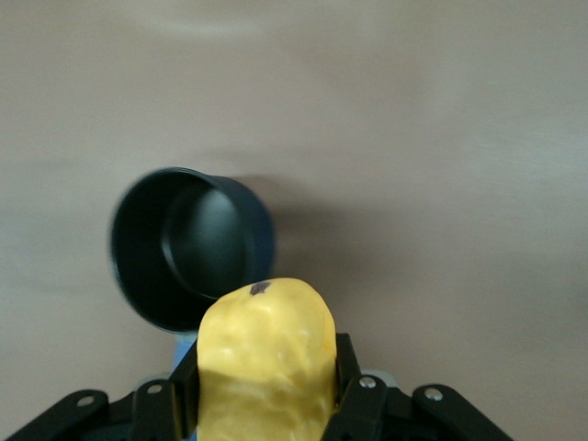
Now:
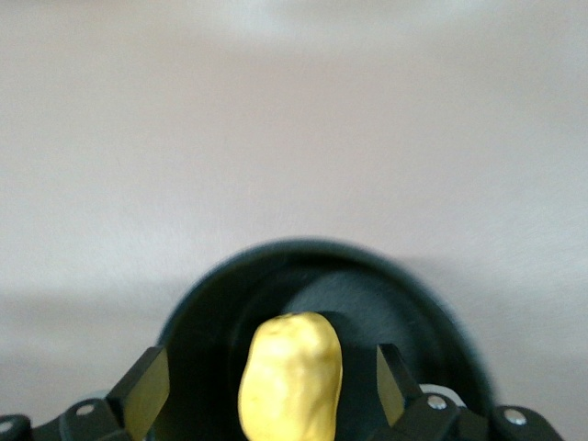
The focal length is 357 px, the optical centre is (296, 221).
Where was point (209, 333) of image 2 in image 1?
[148, 217]
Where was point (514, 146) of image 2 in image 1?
[314, 103]
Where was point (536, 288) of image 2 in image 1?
[319, 188]
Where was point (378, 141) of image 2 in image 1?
[240, 101]
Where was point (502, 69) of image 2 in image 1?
[310, 51]
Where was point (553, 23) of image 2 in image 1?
[340, 19]
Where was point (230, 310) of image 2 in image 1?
[160, 205]
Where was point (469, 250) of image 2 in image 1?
[287, 168]
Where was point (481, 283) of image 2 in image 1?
[292, 187]
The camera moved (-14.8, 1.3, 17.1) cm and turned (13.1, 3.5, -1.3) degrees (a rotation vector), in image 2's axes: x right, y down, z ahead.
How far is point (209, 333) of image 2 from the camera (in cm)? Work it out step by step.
Match in image 1: (148, 217)
Lens distortion: small
Without the rotation = (148, 217) rotated by (-13.1, -3.5, 1.3) degrees = (117, 297)
Disparity in x = 117 - 209 = -92 px
Pixels from centre = 117 - 296 = -179 px
Depth = (focal length * move right - pixels from centre * move ahead) / disparity = (357 * (-14.8) - (-179) * 17.1) / (-92) = (-5283.6 - (-3060.9)) / (-92) = -2222.7 / (-92) = 24.2 cm
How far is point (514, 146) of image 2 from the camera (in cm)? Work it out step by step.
Match in image 1: (314, 103)
Lens distortion: small
Without the rotation = (314, 103) rotated by (-13.1, -3.5, 1.3) degrees = (293, 189)
Disparity in x = 293 - 514 = -221 px
Pixels from centre = 293 - 296 = -3 px
Depth = (focal length * move right - pixels from centre * move ahead) / disparity = (357 * (-14.8) - (-3) * 17.1) / (-221) = (-5283.6 - (-51.3)) / (-221) = -5232.3 / (-221) = 23.7 cm
